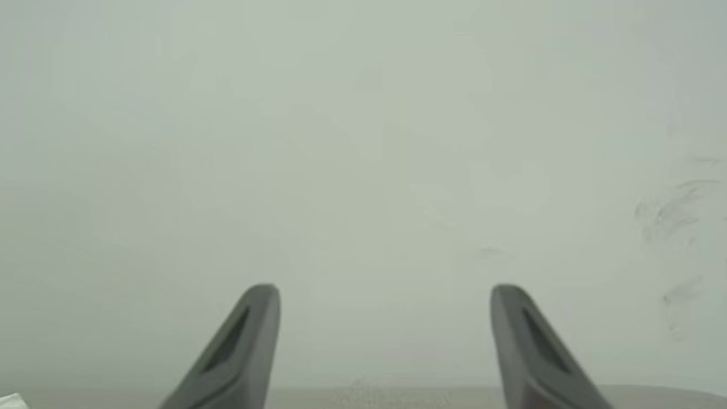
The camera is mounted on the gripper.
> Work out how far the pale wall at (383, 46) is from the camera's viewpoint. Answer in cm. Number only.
51.6
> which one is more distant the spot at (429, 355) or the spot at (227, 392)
spot at (429, 355)
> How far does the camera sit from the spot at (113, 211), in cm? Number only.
55.1
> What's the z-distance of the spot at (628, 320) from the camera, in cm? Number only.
56.6
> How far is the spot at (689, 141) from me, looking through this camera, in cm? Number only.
52.6
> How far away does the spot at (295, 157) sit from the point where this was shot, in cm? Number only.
53.8
